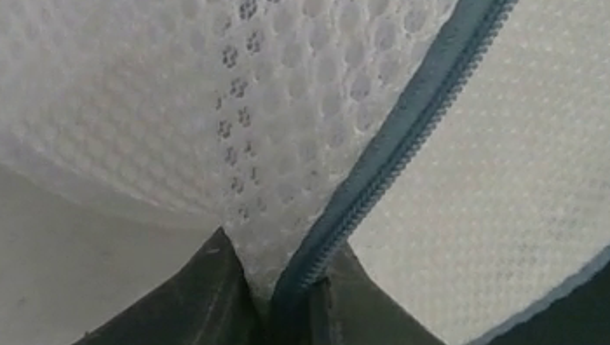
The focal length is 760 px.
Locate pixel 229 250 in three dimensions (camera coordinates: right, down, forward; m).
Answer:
(-0.012, 0.012, 0.119)

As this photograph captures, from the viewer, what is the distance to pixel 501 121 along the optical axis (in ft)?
0.557

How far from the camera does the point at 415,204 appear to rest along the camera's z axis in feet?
0.557

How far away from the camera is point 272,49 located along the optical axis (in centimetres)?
9.5

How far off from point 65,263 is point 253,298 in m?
0.085

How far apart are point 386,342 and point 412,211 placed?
0.289 feet

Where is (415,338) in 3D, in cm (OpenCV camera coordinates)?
(1.3, 1.9, 8.6)

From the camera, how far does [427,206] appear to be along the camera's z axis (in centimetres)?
17.2

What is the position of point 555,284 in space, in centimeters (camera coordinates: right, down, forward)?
(6.8, 3.1, 20.6)

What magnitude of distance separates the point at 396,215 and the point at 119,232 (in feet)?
0.222

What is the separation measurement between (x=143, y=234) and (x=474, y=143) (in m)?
0.083

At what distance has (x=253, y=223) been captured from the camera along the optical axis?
106 millimetres

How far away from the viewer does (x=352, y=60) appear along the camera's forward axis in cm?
9.1

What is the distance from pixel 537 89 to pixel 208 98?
0.093 metres

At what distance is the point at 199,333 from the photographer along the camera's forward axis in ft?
0.286

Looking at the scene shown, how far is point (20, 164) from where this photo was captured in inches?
6.50

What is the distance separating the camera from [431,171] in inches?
6.64
